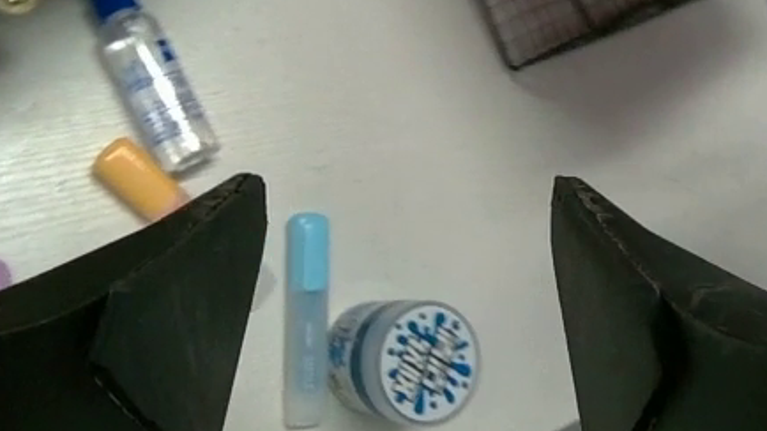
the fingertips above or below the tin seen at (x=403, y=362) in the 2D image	Above.
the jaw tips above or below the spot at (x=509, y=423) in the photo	Above.
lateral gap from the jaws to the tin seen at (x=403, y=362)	Left: 9 millimetres.
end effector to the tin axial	45 millimetres.
